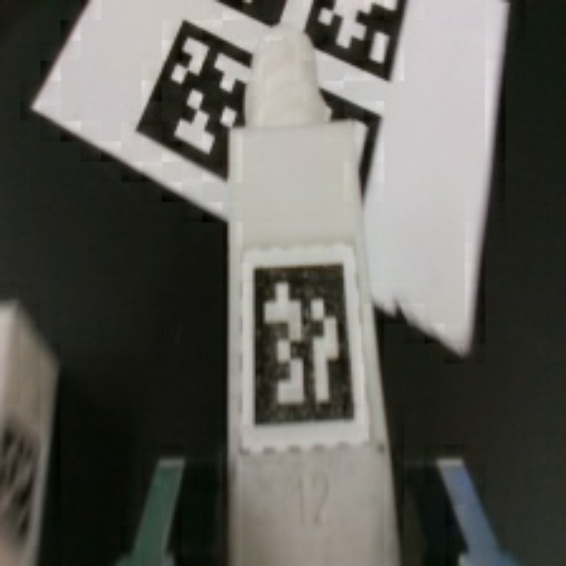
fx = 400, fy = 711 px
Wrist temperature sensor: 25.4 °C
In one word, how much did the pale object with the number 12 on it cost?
Unknown
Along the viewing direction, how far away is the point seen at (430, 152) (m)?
0.186
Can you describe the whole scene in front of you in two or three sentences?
A long pale object with a rounded white tip stands in the middle of the view, with a black-and-white square-patterned marker stuck on it and the number 12 below. Behind it, a white sheet with a torn-looking edge and more printed markers lies on a dark surface. Part of another pale object shows at the left, and greenish and bluish finger-like parts poke in at the bottom.
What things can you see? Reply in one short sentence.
I can see a pale object with a marker label, a white sheet printed with markers, part of another pale object, a dark surface and two gripper fingers.
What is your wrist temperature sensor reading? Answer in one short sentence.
My wrist temperature sensor reads 25.4 °C.
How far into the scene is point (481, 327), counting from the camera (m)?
0.162
